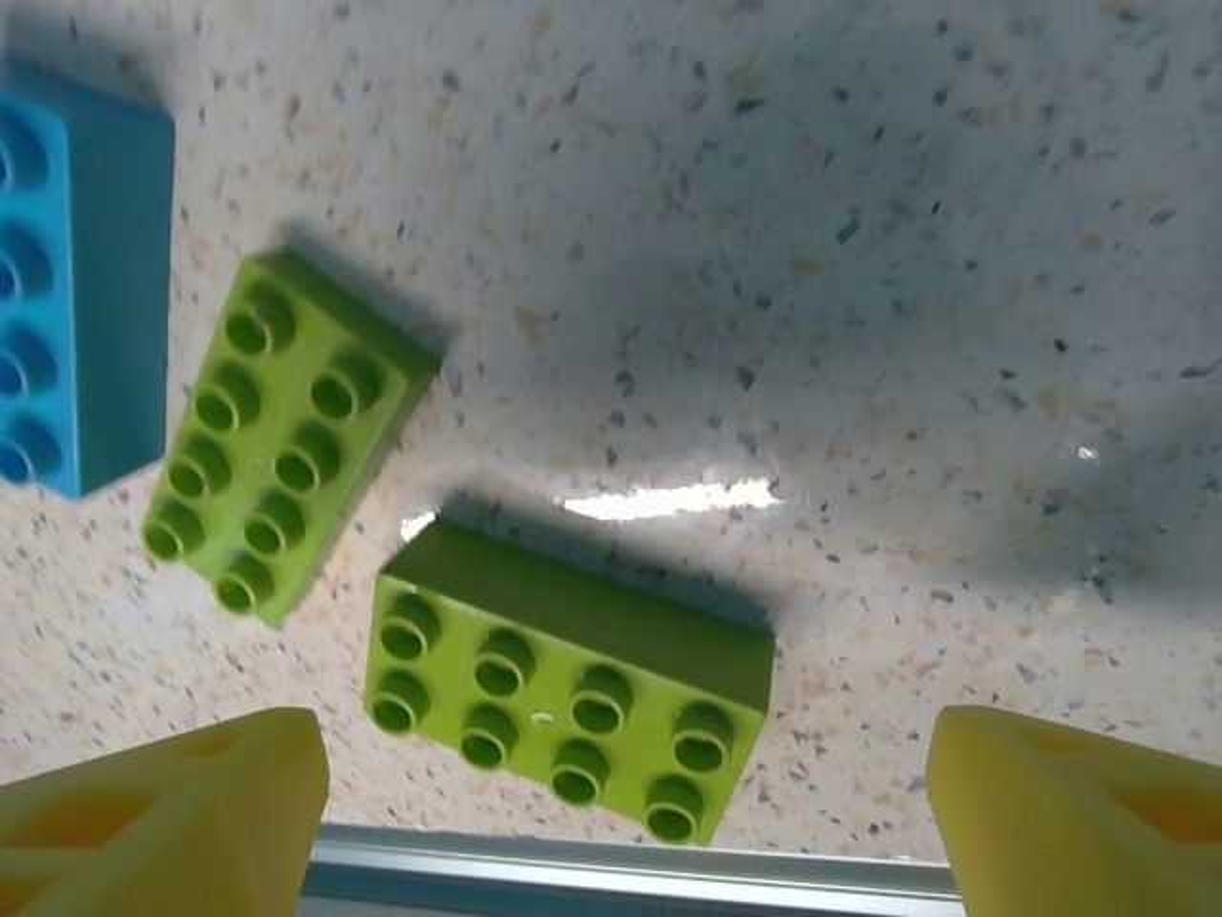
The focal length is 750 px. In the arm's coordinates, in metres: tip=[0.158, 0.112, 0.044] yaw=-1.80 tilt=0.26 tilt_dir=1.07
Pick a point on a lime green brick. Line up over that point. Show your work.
Lime green brick: pixel (573, 690)
Spot straight below the gripper: (662, 636)
Gap right in the picture ≈ -0.012 m
Gap up in the picture ≈ -0.008 m
Picture right, in the arm's axes = (cos(yaw), sin(yaw)) = (cos(-1.80), sin(-1.80)) = (-0.227, -0.974)
Picture up, in the arm's axes = (-sin(yaw), cos(yaw)) = (0.974, -0.227)
Move = gap right · picture right + gap up · picture up = -0.012 · (-0.227, -0.974) + (-0.008) · (0.974, -0.227) = (-0.005, 0.014) m
New position = tip + move = (0.158, 0.112) + (-0.005, 0.014) = (0.153, 0.126) m
Distance to move = √((-0.005)² + 0.014²) = 0.015 m
Lined up before the move (within 0.02 m)? 0.015 < 0.02, so yes
